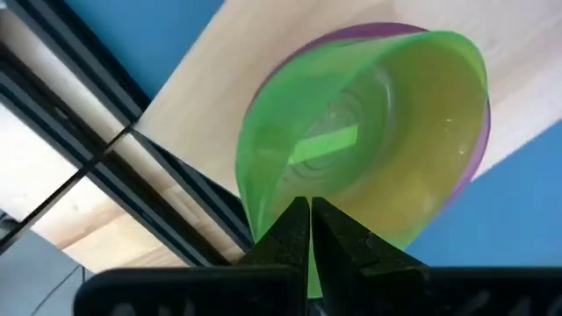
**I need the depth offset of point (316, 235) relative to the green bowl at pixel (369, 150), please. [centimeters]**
-8.3 cm.

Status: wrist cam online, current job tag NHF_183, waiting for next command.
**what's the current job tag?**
NHF_183

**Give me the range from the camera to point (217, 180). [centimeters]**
18.3 cm.

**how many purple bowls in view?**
just one

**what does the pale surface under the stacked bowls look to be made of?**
It looks like light-coloured wood, going by the grain.

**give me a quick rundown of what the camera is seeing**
A translucent green bowl is nested in a purple one, resting on a pale wood-grain surface. Black gripper parts reach in from the bottom edge, close to the green rim. There are blue areas at the top and right, and dark rails on the left.

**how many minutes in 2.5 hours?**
150 minutes

